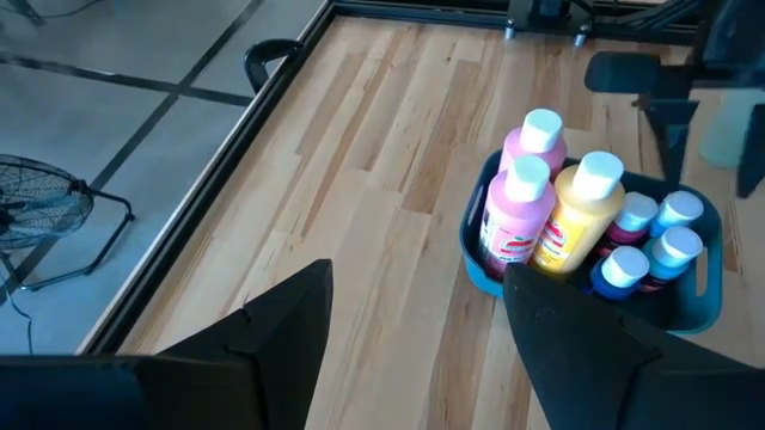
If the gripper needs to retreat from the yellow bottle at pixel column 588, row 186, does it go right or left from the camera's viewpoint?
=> left
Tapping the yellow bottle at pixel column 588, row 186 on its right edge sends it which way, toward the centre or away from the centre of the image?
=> toward the centre
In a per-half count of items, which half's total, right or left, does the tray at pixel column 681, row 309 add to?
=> right
